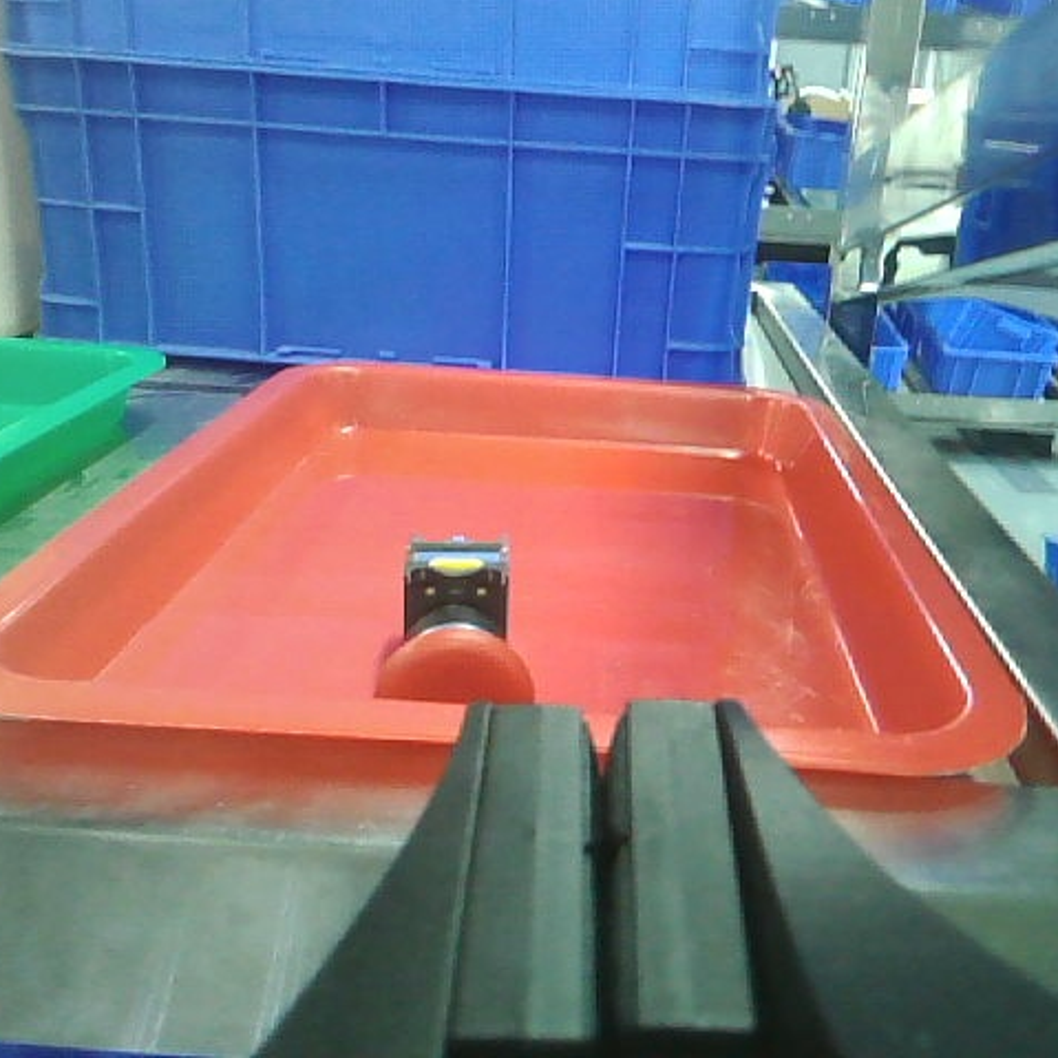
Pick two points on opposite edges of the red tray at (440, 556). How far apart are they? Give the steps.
Real span ~ 26.4 cm
Edge pixels: (62, 532), (957, 591)
Span in pixels = sqrt((957 - 62)**2 + (591 - 532)**2) = 897 px
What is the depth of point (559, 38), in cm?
57.2
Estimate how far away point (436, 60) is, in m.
0.58
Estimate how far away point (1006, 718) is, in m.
0.26
